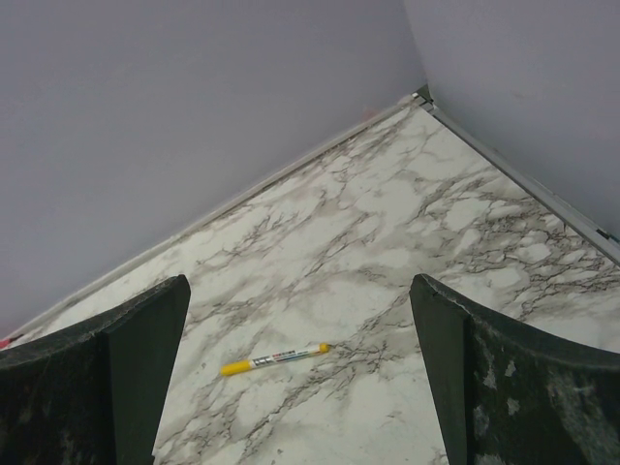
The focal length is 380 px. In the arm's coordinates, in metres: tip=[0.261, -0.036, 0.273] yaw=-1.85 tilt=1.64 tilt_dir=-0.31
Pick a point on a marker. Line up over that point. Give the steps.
Marker: at (244, 365)
Where the gripper would land: (444, 455)
Error right in the image ≈ -0.208 m
Error up in the image ≈ 0.120 m
Image right, in the arm's axes = (cos(yaw), sin(yaw)) = (cos(-1.85), sin(-1.85)) = (-0.276, -0.961)
Image up, in the arm's axes = (-sin(yaw), cos(yaw)) = (0.961, -0.276)
Move = error right × image right + error up × image up = -0.208 × (-0.276, -0.961) + 0.120 × (0.961, -0.276) = (0.173, 0.167) m
Goal = tip + move = (0.261, -0.036) + (0.173, 0.167) = (0.434, 0.131) m
Distance to move = √(0.173² + 0.167²) = 0.240 m
Lined up to begin with (within 0.02 m)? 0.240 ≥ 0.02, so no
